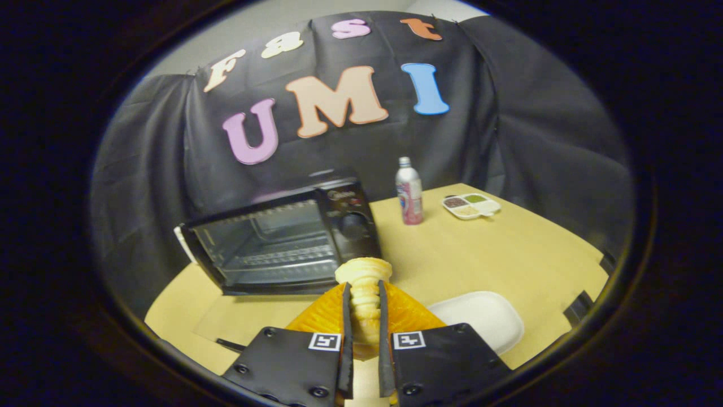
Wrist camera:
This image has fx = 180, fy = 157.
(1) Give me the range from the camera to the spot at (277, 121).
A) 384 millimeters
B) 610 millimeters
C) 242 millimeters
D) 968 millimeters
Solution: B) 610 millimeters
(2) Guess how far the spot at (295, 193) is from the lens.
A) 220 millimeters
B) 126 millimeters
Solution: A) 220 millimeters
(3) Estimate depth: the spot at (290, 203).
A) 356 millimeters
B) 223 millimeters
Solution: B) 223 millimeters
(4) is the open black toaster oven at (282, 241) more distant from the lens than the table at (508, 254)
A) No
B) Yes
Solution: B) Yes
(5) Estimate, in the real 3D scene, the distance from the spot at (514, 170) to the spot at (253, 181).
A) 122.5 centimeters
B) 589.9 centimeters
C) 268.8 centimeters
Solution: A) 122.5 centimeters
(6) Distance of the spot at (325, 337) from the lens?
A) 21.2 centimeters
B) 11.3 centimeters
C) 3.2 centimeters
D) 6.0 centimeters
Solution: D) 6.0 centimeters
